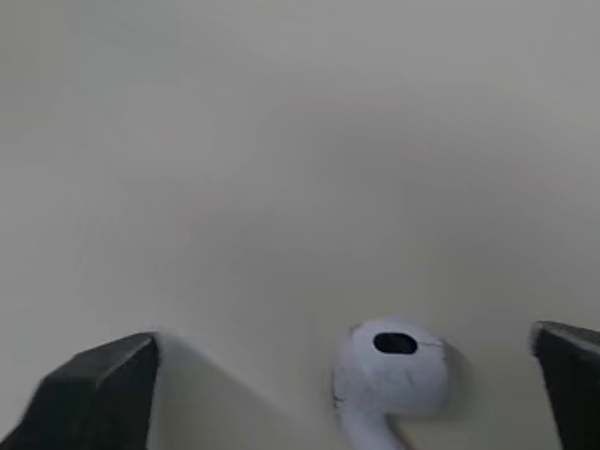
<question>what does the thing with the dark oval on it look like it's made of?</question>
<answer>it looks like it's made of smooth white plastic.</answer>
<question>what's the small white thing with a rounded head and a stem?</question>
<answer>a wireless earbud</answer>
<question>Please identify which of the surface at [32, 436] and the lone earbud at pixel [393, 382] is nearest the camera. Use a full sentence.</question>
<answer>Of the lone earbud at pixel [393, 382] and the surface at [32, 436], the one nearer the lens is the surface at [32, 436].</answer>
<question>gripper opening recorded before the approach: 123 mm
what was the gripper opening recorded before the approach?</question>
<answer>123 mm</answer>
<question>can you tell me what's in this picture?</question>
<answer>a white earbud lies on a plain pale surface, between two dark gripper fingers at the bottom edge of the view.</answer>
